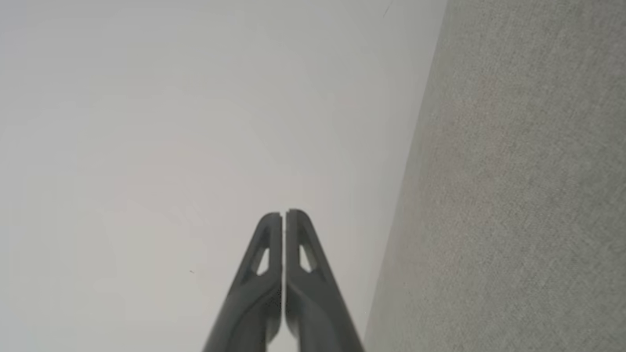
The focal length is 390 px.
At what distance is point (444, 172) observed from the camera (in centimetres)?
33.4

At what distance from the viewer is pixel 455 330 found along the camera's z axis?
0.306 metres

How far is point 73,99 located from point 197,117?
166 mm

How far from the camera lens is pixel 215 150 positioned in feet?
1.755

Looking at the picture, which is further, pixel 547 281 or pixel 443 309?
pixel 443 309

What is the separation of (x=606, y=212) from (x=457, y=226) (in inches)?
5.28

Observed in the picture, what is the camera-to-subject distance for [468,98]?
0.297 m

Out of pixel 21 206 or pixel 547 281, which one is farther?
pixel 21 206

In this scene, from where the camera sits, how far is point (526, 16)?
0.230m

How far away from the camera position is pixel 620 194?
16.8 cm

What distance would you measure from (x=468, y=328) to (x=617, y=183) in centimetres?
15.7

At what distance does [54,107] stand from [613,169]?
571mm

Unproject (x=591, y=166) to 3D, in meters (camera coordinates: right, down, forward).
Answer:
(0.124, -0.004, 0.183)

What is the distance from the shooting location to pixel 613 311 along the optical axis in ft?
0.563

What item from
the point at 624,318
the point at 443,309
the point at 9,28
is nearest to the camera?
the point at 624,318

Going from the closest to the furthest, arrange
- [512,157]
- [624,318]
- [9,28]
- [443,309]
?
[624,318] → [512,157] → [443,309] → [9,28]

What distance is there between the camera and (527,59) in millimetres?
228

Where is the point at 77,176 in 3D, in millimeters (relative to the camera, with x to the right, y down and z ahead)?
(-337, 1, 526)

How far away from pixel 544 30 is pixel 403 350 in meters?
0.341

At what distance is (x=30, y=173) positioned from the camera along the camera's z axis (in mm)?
516

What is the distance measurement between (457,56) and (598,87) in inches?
6.18

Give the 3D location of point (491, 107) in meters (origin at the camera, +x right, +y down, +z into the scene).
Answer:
(0.117, -0.045, 0.265)

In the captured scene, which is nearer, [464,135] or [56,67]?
[464,135]
